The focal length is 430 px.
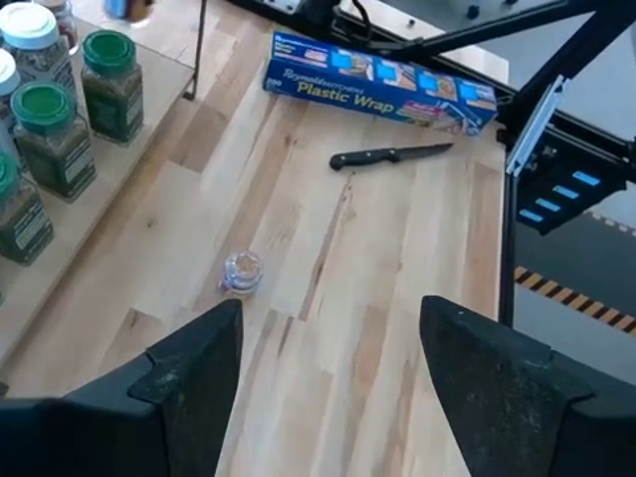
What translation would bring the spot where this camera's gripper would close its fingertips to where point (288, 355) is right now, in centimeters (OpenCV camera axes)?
(-3.4, 10.1, 33.3)

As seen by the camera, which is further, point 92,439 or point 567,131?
point 567,131

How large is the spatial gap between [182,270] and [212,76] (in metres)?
0.30

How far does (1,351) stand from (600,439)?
398mm

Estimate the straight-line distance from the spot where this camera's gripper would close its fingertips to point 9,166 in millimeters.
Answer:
289

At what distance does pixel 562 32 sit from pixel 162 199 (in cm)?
303.9

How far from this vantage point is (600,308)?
169.3 cm

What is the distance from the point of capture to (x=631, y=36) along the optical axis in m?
2.99

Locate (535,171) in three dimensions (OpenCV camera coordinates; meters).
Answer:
(0.390, -0.120, 0.796)

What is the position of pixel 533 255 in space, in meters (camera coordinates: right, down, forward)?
(0.814, 0.063, 1.683)

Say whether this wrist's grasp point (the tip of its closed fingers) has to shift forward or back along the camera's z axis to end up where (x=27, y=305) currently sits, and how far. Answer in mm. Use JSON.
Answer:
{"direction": "forward", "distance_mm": 234}

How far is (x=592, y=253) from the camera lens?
5.875 ft

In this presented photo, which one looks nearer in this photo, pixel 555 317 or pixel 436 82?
pixel 436 82

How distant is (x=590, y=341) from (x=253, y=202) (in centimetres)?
163.2

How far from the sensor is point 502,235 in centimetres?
61.9

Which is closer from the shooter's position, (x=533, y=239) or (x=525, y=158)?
(x=525, y=158)

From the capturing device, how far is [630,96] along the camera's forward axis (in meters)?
2.62

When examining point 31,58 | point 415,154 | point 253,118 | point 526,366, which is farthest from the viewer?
point 415,154

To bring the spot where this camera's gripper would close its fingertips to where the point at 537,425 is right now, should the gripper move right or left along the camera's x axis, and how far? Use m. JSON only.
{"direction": "right", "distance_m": 0.030}

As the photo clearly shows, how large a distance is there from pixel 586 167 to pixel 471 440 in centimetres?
82.1

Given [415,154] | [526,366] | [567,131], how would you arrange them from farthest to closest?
[567,131] → [415,154] → [526,366]

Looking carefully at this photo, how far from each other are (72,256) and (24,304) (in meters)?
0.06

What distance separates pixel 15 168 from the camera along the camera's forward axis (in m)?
0.28

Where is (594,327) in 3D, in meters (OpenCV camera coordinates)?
(1.045, 0.340, 1.689)

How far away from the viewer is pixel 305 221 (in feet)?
1.72

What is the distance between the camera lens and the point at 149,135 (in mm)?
459

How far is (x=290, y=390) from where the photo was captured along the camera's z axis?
42.7 cm
